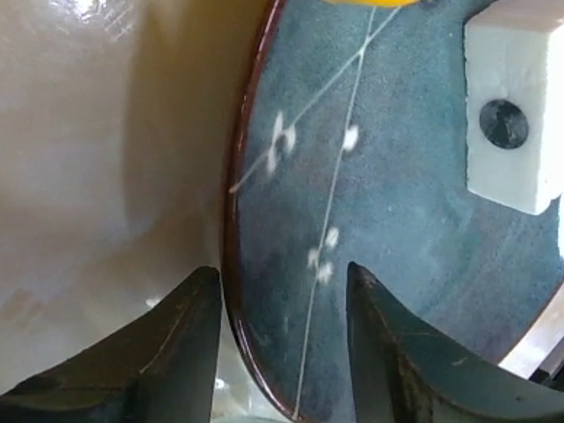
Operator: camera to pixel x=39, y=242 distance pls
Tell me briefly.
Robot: 12 cm or so.
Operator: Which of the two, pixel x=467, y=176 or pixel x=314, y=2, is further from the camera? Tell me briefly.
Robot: The more distant is pixel x=467, y=176.
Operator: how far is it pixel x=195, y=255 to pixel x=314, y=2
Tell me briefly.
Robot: Around 7 cm, point to point.
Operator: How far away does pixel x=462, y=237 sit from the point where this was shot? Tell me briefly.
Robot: 22 cm.
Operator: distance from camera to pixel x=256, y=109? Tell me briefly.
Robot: Pixel x=256, y=109 sits about 11 cm away.
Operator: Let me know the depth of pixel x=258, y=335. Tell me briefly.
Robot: Maybe 14 cm.
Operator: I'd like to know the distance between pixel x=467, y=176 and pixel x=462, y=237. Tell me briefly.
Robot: About 3 cm, straight-line.
